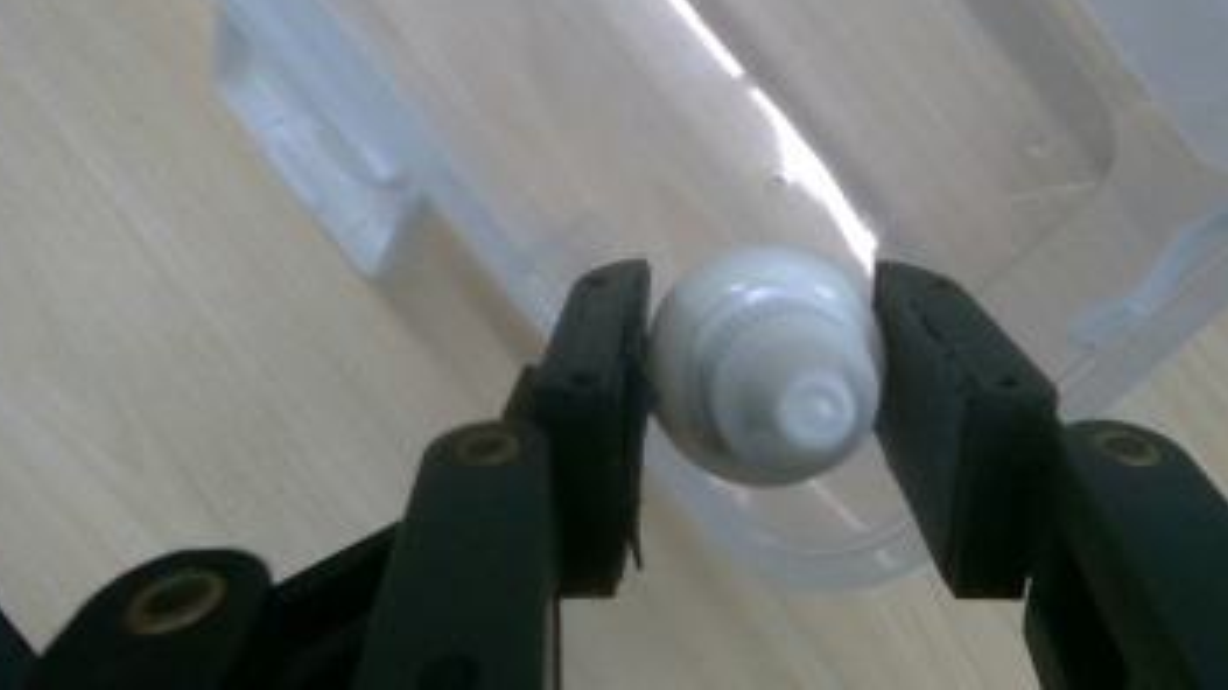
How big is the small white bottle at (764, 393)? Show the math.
True span: about 2.8 cm
Edge pixels: (764, 250), (764, 485)
Span in the image = 485 - 250 = 235 px
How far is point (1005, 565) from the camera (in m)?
0.07
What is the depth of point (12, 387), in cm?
24.6
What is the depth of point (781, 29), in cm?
26.0
